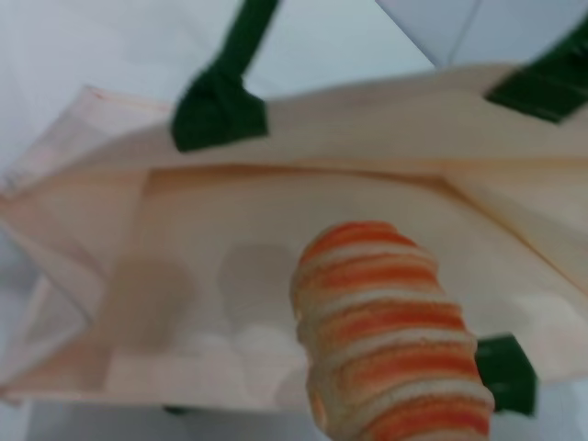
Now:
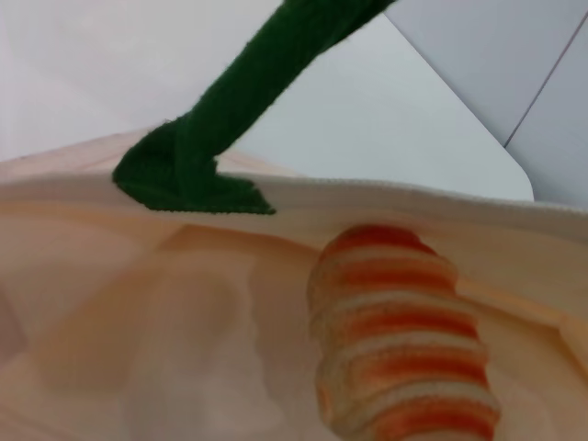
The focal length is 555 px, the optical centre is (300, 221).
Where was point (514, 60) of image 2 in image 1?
out of view
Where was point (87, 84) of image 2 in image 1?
[80, 23]
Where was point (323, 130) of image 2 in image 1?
[287, 60]
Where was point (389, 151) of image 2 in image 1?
[343, 77]
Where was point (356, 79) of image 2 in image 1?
[313, 17]
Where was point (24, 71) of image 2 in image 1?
[24, 13]
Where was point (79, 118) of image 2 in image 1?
[77, 52]
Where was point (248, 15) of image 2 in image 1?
out of view
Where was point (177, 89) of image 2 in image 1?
[158, 27]
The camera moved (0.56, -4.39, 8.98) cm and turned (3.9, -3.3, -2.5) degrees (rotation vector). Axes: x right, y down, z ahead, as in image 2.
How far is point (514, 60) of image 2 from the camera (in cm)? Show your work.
Match in image 1: out of view, so can't triangulate
Depth ≈ 50.9 cm
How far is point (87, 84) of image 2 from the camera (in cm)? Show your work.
Match in image 1: (80, 23)
Lens distortion: small
Without the rotation = (80, 23) rotated by (-3.9, 3.3, 2.5) degrees = (128, 60)
Disparity in x = 128 - 87 = 41 px
Pixels from centre = 128 - 300 = -172 px
Depth = (focal length * move right - pixels from centre * move ahead) / disparity = (555 * 0.56 - (-172) * 8.98) / 41 = (310.8 - (-1544.56)) / 41 = 1855.36 / 41 = 45.3 cm
